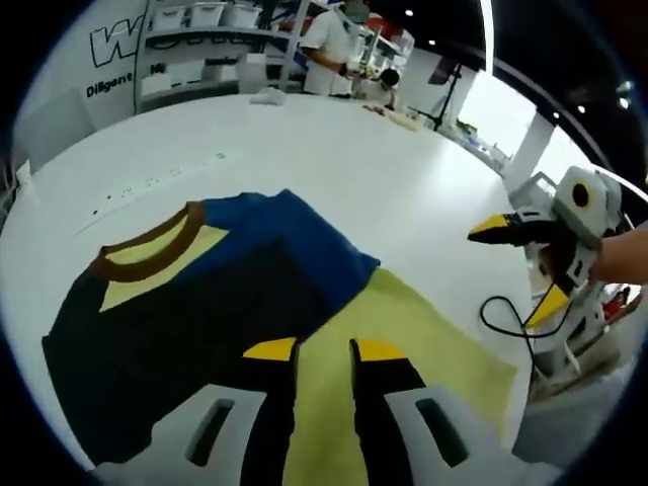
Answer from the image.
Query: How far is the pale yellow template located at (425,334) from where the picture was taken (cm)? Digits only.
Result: 18.0
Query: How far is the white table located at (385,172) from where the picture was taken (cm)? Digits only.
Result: 41.2
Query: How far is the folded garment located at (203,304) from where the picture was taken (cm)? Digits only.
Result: 14.3
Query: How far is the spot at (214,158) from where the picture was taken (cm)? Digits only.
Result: 29.7
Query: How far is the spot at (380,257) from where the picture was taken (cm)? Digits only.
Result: 23.7
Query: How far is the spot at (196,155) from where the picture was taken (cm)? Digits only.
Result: 29.4
